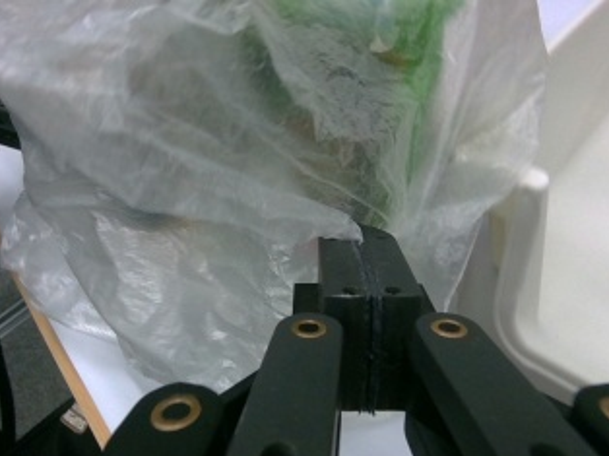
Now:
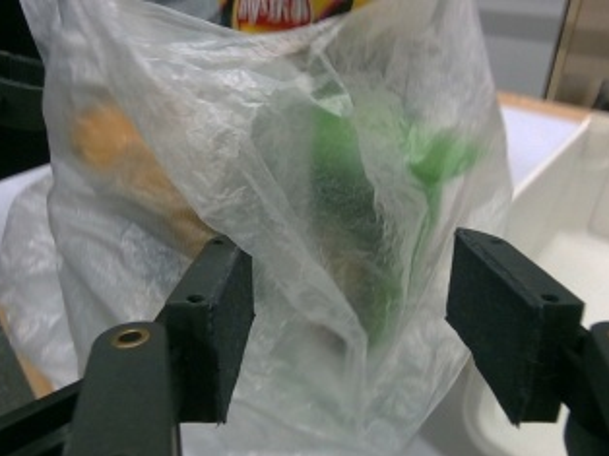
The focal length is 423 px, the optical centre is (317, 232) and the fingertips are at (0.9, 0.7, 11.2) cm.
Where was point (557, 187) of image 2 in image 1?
out of view
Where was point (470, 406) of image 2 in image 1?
[502, 311]
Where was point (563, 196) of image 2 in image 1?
out of view
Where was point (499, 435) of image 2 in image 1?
[540, 343]
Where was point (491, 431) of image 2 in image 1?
[530, 339]
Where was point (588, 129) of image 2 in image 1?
out of view
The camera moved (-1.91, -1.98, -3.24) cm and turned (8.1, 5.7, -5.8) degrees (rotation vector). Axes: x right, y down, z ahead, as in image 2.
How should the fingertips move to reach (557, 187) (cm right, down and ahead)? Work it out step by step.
Match in image 1: out of view, so can't triangulate
Depth ≈ 25.5 cm
Right of the camera ≈ 14.6 cm
Down from the camera ≈ -2.8 cm
From the fingertips = (right, down, depth) - fingertips = (14.6, -2.8, 25.5) - (0.9, 0.7, 11.2) = (13.7, -3.5, 14.3) cm
Between the fingers? no
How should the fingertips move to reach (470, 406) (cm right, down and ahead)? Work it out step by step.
Match in image 1: (502, 311)
Lens distortion: small
Without the rotation = (502, 311) rotated by (-8.1, -5.7, 5.8) degrees = (448, 387)
Parallax in x = 448 - 470 = -22 px
Pixels from centre = 448 - 317 = 131 px
Depth = (focal length * move right - pixels from centre * move ahead) / parallax = (423 * (-1.91) - 131 * (-3.24)) / (-22) = (-807.93 - (-424.44)) / (-22) = -383.49 / (-22) = 17.4 cm
Right of the camera = (x - centre x) * depth / focal length = (470 - 317) * 17.4 / 423 = 6.3 cm
Down from the camera = (y - centre y) * depth / focal length = (406 - 232) * 17.4 / 423 = 7.2 cm
From the fingertips = (right, down, depth) - fingertips = (6.3, 7.2, 17.4) - (0.9, 0.7, 11.2) = (5.4, 6.5, 6.2) cm
Between the fingers? no
